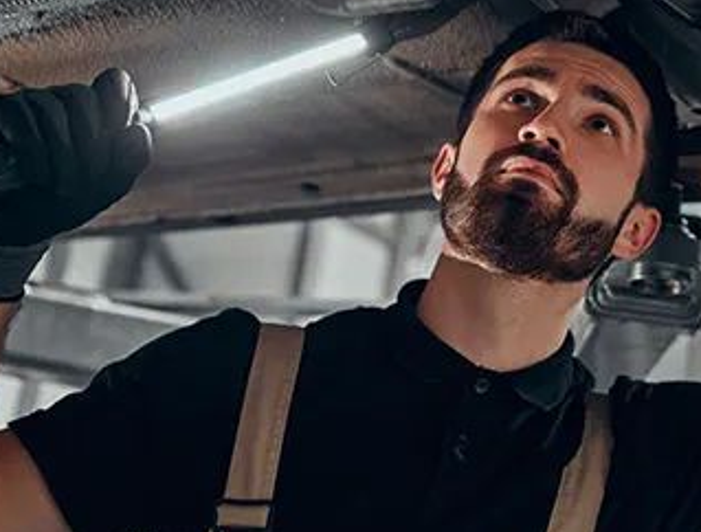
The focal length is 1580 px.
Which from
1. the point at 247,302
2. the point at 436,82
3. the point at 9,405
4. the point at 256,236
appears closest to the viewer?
the point at 436,82

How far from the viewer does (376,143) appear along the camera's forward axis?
2.51 m

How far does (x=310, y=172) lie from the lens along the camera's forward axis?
2668 millimetres

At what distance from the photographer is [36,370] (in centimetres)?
430

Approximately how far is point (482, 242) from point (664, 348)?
4.61 ft

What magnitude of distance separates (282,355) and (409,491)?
194mm

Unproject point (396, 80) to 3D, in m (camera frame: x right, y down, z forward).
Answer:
(0.07, -0.27, 2.28)

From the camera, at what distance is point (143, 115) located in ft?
5.68

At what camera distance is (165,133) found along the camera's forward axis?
8.77ft

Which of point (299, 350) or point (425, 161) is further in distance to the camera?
point (425, 161)

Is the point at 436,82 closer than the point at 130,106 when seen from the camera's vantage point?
No

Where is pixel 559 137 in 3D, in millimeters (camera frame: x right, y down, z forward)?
(234, -144, 1763)

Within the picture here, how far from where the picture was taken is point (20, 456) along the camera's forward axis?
1603mm

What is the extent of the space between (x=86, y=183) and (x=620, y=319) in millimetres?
1161

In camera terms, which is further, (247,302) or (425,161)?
(247,302)

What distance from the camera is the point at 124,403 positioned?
1637mm

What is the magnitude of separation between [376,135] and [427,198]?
6.3 inches

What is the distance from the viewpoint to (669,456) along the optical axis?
5.50 feet

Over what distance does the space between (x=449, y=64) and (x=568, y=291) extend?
21.9 inches

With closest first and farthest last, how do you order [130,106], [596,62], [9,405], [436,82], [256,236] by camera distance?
[130,106] → [596,62] → [436,82] → [9,405] → [256,236]

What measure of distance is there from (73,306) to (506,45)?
8.11ft

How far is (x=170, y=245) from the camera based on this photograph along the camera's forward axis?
1199cm

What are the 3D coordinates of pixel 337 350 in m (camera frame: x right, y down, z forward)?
(-0.01, 0.09, 1.72)
